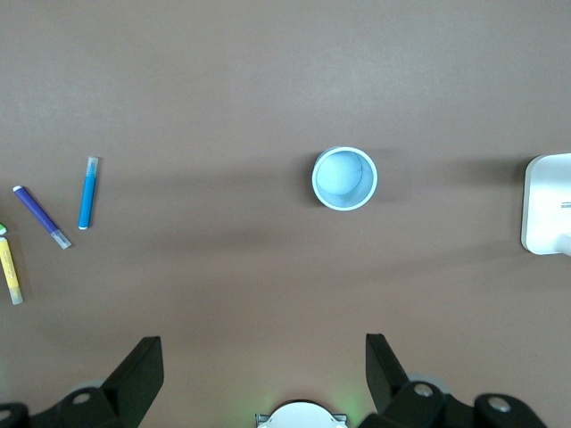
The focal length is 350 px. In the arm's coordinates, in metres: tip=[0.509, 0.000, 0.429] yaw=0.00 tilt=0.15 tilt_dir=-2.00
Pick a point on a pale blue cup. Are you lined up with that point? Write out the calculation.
Pale blue cup: pixel (343, 178)
Where the gripper would land: (294, 186)
Error right in the picture ≈ 0.082 m
Error up in the picture ≈ 0.013 m
Picture right, in the arm's axes = (cos(yaw), sin(yaw)) = (cos(0.00), sin(0.00)) = (1.000, 0.000)
Picture up, in the arm's axes = (-sin(yaw), cos(yaw)) = (0.000, 1.000)
Move = error right * picture right + error up * picture up = 0.082 * (1.000, 0.000) + 0.013 * (0.000, 1.000) = (0.082, 0.013) m
New position = tip + move = (0.509, 0.000) + (0.082, 0.013) = (0.591, 0.013) m
Length of the move = sqrt(0.082^2 + 0.013^2) = 0.083 m
Lined up (within 0.02 m)? 0.083 >= 0.02, so no
